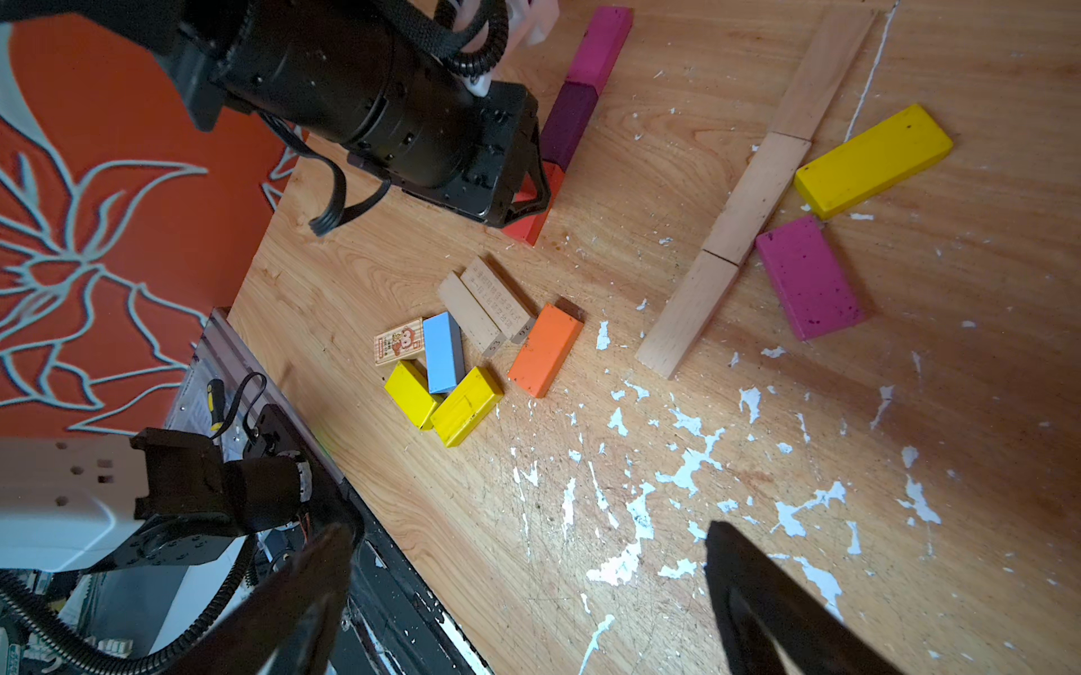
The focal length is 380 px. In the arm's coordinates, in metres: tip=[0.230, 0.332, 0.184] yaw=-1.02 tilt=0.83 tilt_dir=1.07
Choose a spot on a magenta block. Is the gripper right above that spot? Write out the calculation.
Magenta block: pixel (808, 279)
Going straight down, the gripper lands at: (658, 474)
Error right in the image ≈ 0.090 m
Error up in the image ≈ 0.100 m
Image right, in the arm's axes = (cos(yaw), sin(yaw)) = (cos(-1.02), sin(-1.02)) = (0.523, -0.852)
Image up, in the arm's axes = (-sin(yaw), cos(yaw)) = (0.852, 0.523)
Move = error right × image right + error up × image up = 0.090 × (0.523, -0.852) + 0.100 × (0.852, 0.523) = (0.132, -0.024) m
Target = tip + move = (0.230, 0.332) + (0.132, -0.024) = (0.362, 0.308) m
Length of the move = √(0.132² + (-0.024)²) = 0.134 m
Lined up (within 0.02 m)? 0.134 ≥ 0.02, so no
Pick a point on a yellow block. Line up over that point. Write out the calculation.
Yellow block: pixel (902, 144)
Going straight down, the gripper lands at: (658, 474)
Error right in the image ≈ 0.139 m
Error up in the image ≈ 0.163 m
Image right, in the arm's axes = (cos(yaw), sin(yaw)) = (cos(-1.02), sin(-1.02)) = (0.523, -0.852)
Image up, in the arm's axes = (-sin(yaw), cos(yaw)) = (0.852, 0.523)
Move = error right × image right + error up × image up = 0.139 × (0.523, -0.852) + 0.163 × (0.852, 0.523) = (0.212, -0.033) m
Target = tip + move = (0.230, 0.332) + (0.212, -0.033) = (0.442, 0.299) m
Length of the move = √(0.212² + (-0.033)²) = 0.215 m
Lined up to begin with (within 0.02 m)? 0.215 ≥ 0.02, so no
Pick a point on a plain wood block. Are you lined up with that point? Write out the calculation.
Plain wood block: pixel (677, 329)
Going straight down, the gripper lands at: (658, 474)
Error right in the image ≈ 0.020 m
Error up in the image ≈ 0.082 m
Image right, in the arm's axes = (cos(yaw), sin(yaw)) = (cos(-1.02), sin(-1.02)) = (0.523, -0.852)
Image up, in the arm's axes = (-sin(yaw), cos(yaw)) = (0.852, 0.523)
Move = error right × image right + error up × image up = 0.020 × (0.523, -0.852) + 0.082 × (0.852, 0.523) = (0.080, 0.026) m
Target = tip + move = (0.230, 0.332) + (0.080, 0.026) = (0.310, 0.358) m
Length of the move = √(0.080² + 0.026²) = 0.084 m
Lined up (within 0.02 m)? 0.084 ≥ 0.02, so no
